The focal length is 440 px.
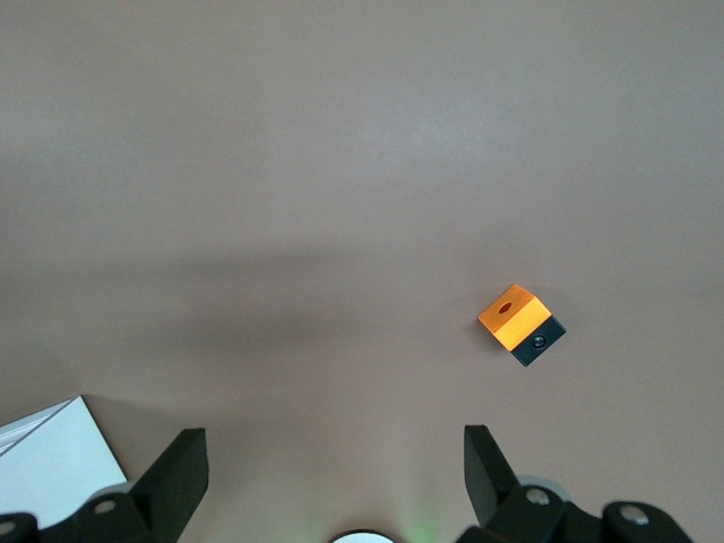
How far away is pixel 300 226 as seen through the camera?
0.593 m

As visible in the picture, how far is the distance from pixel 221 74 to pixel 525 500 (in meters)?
0.586

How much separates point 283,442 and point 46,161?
0.509 meters

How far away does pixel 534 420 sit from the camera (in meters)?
0.660

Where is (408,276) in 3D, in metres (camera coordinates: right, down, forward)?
(0.061, 0.005, 0.610)

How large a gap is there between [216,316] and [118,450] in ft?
0.886

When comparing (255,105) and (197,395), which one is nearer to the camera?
(255,105)

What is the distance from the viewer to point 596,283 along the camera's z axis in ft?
2.019

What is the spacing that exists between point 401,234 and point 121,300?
401 mm

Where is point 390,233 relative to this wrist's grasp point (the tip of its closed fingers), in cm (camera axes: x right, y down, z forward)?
(4.6, -11.4, 43.3)

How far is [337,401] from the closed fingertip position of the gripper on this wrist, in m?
0.503

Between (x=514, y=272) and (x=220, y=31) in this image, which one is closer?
(x=220, y=31)

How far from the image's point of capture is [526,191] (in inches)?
23.13

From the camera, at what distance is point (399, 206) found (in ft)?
1.935

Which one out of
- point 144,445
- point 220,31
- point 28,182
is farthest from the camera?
point 144,445

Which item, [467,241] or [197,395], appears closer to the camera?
[467,241]

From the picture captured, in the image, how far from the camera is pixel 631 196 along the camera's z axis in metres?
0.590

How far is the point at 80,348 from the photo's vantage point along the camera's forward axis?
625 mm

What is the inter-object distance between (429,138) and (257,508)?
0.615 meters

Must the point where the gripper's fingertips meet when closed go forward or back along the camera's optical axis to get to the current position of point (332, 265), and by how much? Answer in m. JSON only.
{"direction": "forward", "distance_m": 0.441}

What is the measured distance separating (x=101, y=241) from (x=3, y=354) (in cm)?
22.8

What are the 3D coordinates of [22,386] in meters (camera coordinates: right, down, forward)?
(-0.501, 0.165, 0.634)

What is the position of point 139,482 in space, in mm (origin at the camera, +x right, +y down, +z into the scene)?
(-60, 55, 115)

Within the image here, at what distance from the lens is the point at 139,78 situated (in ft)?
1.806

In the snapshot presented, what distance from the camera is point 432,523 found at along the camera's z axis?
69.8 centimetres

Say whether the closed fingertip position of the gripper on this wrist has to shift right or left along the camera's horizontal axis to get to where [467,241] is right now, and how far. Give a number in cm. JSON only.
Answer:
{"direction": "right", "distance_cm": 15.2}

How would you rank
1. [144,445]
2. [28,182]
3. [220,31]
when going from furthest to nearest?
[144,445], [28,182], [220,31]
